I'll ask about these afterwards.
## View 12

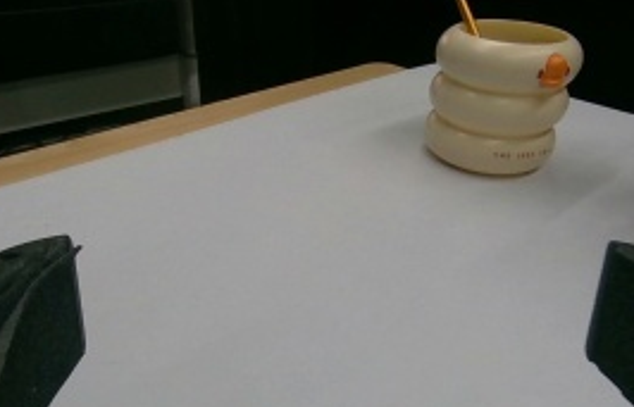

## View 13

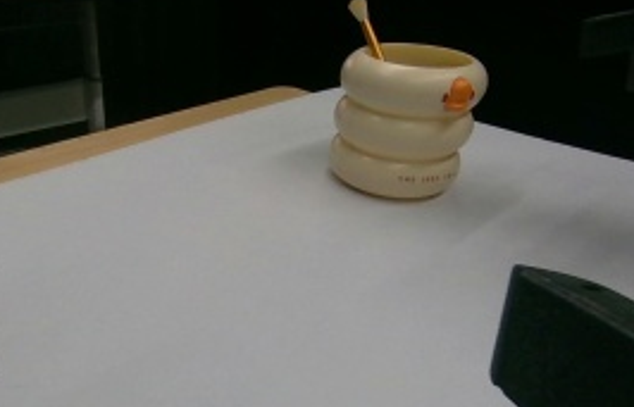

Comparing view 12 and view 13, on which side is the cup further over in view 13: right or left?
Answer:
Left
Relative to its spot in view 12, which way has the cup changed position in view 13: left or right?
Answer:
Left
